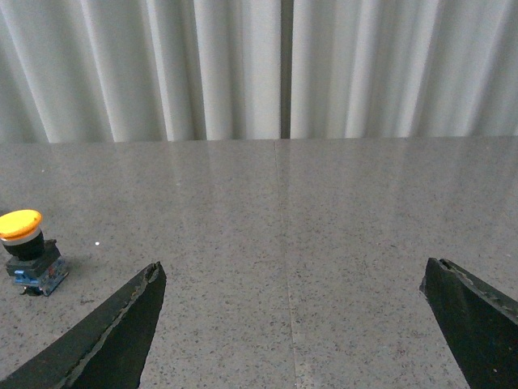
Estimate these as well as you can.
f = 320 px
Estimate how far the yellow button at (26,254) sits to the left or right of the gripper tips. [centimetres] 20.8 cm left
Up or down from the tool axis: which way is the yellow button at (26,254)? down
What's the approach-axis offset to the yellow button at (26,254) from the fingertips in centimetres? 13.7 cm
